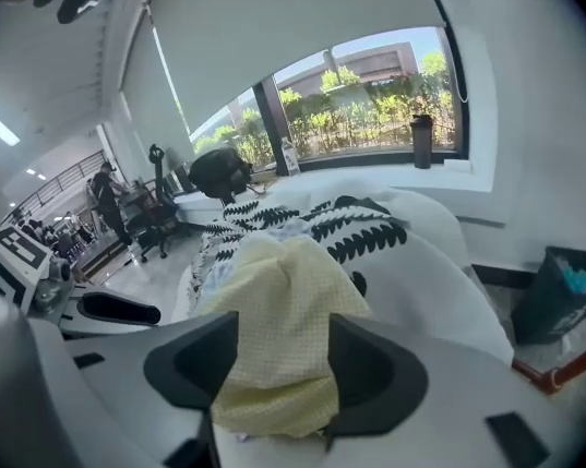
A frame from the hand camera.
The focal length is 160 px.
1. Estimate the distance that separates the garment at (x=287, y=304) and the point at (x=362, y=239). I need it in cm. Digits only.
16.7
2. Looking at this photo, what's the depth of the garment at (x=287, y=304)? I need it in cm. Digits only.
19.9
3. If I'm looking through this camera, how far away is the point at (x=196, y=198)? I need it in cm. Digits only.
142.9
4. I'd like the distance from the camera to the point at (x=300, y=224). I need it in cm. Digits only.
42.0
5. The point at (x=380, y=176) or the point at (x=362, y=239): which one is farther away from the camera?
point at (x=380, y=176)
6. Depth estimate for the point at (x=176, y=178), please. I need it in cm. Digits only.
208.3
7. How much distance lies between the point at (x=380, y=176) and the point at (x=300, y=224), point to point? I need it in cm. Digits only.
42.0
